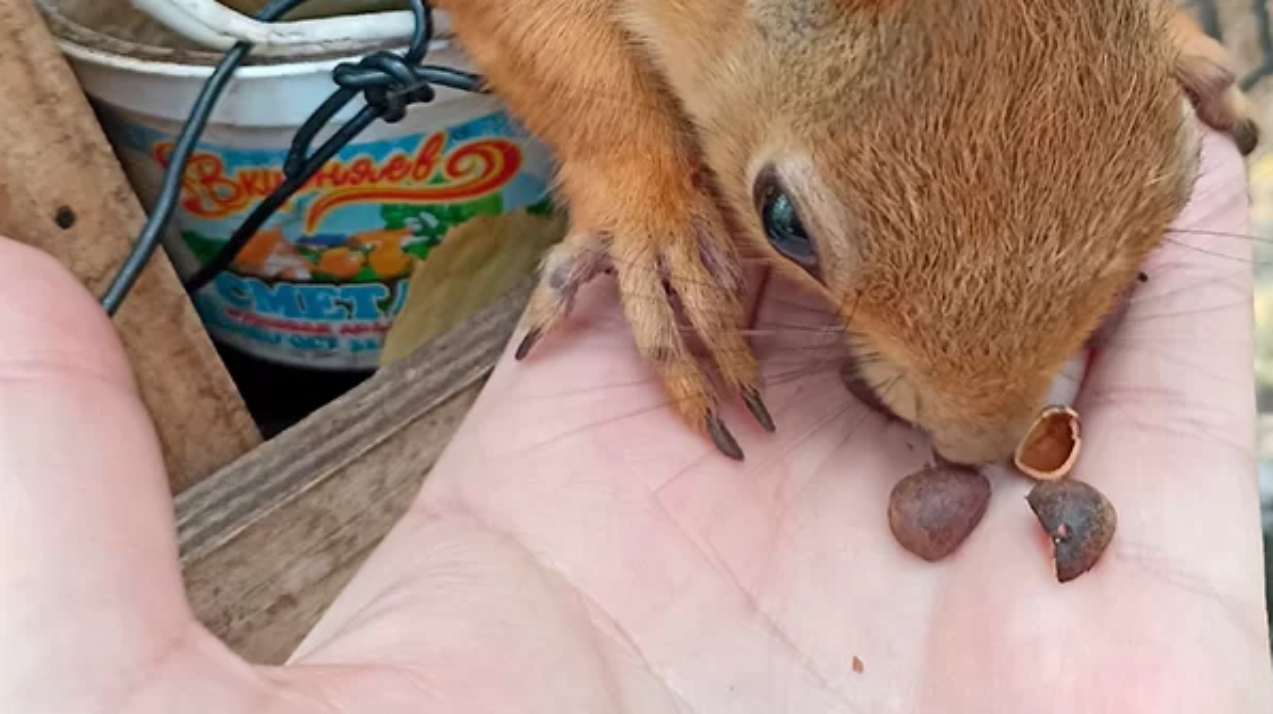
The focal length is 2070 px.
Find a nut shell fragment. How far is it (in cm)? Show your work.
Pixel: (937, 510)
Opposite edges: (896, 540), (981, 474)
Apparent span = √((981 − 896)² + (540 − 474)²) = 108 px
Real span ≈ 1.2 cm
Distance = focal length × real span / apparent span = 2070 × 1.2 / 108 = 23.0 cm
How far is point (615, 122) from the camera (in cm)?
25.2
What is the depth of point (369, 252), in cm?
30.4
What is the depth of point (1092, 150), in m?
0.200
